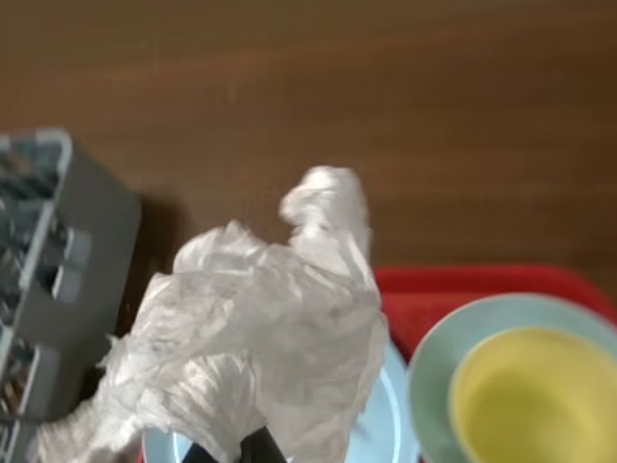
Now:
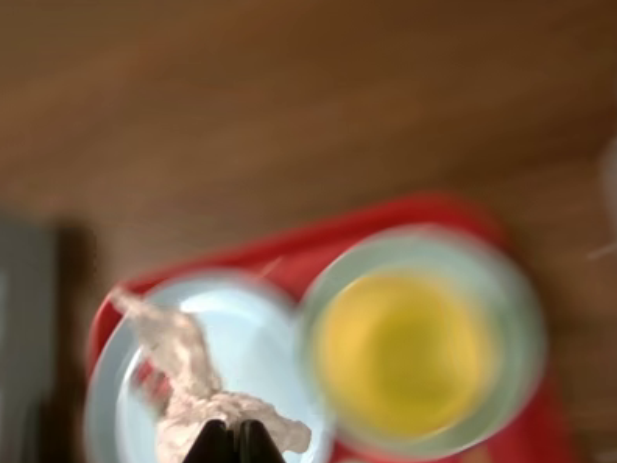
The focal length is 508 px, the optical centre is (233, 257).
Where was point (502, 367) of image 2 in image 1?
out of view
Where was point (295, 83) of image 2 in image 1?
[427, 128]
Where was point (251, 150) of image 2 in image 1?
[368, 180]
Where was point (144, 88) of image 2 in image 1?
[265, 94]
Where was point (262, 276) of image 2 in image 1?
hidden
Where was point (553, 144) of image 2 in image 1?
out of view
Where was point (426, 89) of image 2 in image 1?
[564, 167]
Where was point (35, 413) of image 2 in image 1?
[83, 383]
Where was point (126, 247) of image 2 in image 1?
hidden
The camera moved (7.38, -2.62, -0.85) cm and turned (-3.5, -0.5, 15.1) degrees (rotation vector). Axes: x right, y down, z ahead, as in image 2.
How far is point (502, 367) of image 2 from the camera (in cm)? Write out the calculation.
Same point in image 1: out of view, so can't triangulate
Depth by eye: about 25.3 cm
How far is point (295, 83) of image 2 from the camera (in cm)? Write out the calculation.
Same point in image 1: (427, 128)
Lens distortion: small
Corrected for the turn = (427, 128) rotated by (3.5, 0.5, -15.1) degrees = (391, 46)
Disparity in x = 391 - 295 = 96 px
Pixels from centre = 391 - 233 = 158 px
Depth = (focal length * move right - pixels from centre * move ahead) / disparity = (508 * 7.38 - 158 * (-0.85)) / 96 = (3749.04 - (-134.3)) / 96 = 3883.34 / 96 = 40.5 cm
